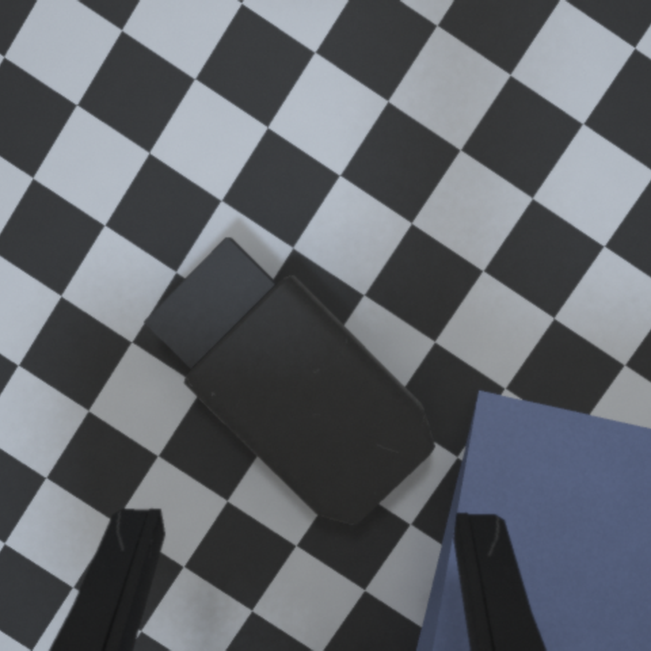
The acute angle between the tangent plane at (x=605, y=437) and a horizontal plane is 18°.
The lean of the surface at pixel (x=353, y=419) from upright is 90°.
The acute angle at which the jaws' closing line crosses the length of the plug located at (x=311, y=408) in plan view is 45°.
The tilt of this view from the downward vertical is 6°.
